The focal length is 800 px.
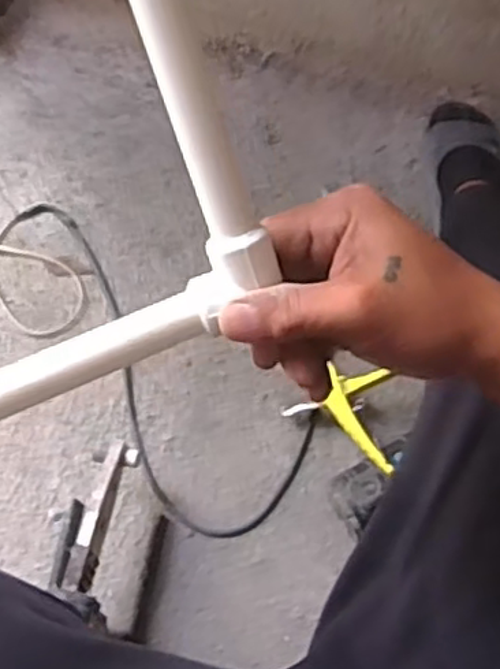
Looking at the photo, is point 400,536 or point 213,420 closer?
point 400,536

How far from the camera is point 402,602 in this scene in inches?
21.06

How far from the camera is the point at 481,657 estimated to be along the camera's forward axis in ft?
1.613

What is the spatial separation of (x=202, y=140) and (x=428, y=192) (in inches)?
31.65

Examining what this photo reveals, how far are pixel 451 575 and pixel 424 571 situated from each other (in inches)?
0.76

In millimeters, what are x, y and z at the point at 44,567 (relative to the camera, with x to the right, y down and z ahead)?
(-235, 266, 914)

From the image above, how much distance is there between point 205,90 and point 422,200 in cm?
80.9

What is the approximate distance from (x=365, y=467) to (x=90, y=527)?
0.957 ft

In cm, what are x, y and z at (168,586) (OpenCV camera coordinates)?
(-9.2, 28.4, 89.3)

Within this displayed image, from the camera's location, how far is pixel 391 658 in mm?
516

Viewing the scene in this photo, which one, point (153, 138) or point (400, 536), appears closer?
point (400, 536)

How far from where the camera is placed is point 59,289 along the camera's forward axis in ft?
3.451

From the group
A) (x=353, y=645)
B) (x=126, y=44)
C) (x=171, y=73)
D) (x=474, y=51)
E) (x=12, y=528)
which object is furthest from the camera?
(x=126, y=44)

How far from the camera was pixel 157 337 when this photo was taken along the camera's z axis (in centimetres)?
36.2

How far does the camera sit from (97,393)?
99.1cm

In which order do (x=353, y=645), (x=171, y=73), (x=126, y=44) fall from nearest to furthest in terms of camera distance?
(x=171, y=73)
(x=353, y=645)
(x=126, y=44)

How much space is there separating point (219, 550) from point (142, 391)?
0.215m

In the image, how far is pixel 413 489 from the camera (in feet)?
1.797

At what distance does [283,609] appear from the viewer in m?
0.883

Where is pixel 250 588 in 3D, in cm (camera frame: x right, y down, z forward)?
(0.1, 28.8, 89.1)

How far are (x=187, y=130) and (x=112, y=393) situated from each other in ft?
2.234

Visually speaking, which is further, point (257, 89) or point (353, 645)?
point (257, 89)

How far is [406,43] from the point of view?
108.7cm
